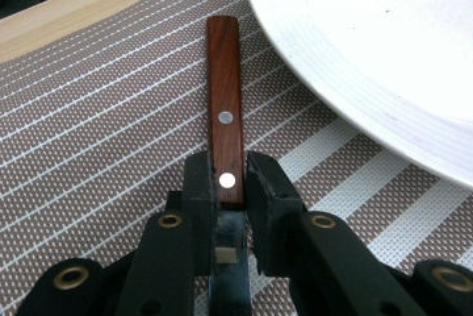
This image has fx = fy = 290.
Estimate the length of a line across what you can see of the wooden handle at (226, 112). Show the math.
Real size ≈ 1.1 cm
Edge pixels: (208, 112), (240, 112)
Apparent size = 240 − 208 = 32 px
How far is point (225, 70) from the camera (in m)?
0.112
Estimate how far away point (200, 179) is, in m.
0.080
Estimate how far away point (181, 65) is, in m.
0.139
